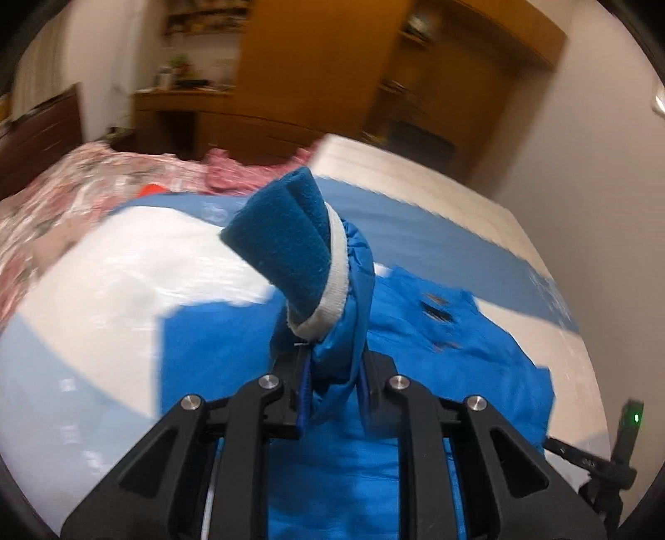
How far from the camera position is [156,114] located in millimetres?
1620

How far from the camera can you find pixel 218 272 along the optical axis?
36.5 cm

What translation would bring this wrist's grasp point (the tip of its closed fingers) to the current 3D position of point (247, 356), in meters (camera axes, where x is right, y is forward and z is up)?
(-0.092, 0.125, -0.055)

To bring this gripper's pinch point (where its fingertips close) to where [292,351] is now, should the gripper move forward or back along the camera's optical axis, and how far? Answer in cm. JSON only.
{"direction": "back", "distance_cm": 4.1}

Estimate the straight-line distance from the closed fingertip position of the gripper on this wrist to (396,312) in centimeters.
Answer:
26.1

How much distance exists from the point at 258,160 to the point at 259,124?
1.131 feet

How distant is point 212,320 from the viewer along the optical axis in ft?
0.90

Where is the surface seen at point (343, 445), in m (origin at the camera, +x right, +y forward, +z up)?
(0.010, 0.222, -0.178)

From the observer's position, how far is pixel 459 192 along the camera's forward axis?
0.97m

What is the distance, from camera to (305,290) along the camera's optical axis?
3.13 inches

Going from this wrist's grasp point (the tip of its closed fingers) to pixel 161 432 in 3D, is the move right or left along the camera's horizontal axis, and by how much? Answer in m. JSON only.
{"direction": "left", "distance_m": 0.044}

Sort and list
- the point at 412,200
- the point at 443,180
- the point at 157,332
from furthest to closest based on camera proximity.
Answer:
the point at 443,180, the point at 412,200, the point at 157,332

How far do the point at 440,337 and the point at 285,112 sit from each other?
1.98 m

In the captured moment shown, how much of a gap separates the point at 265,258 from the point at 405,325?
32.9 centimetres

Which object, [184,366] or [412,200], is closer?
[184,366]

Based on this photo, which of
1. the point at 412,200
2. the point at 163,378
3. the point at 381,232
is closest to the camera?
the point at 163,378

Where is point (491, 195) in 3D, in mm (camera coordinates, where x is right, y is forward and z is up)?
(1527, 2074, 760)

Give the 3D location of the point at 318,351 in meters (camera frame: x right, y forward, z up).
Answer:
(-0.005, 0.087, -0.027)

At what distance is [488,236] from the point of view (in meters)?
0.75

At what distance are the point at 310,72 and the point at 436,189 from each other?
4.626 ft

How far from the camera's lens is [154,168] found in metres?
1.07

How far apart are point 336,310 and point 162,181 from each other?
1.35 m

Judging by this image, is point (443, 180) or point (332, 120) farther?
point (332, 120)

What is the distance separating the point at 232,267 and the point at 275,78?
73.36 inches

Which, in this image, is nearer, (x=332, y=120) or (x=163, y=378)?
(x=163, y=378)

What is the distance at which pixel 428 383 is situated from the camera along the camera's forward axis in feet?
1.02

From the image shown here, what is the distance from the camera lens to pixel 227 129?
180.1 cm
